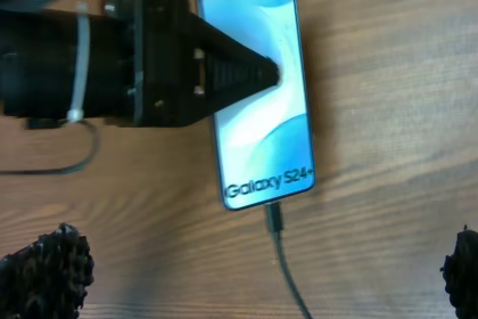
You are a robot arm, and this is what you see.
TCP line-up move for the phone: 2 centimeters to the left and 4 centimeters up.
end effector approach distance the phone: 18 centimeters.
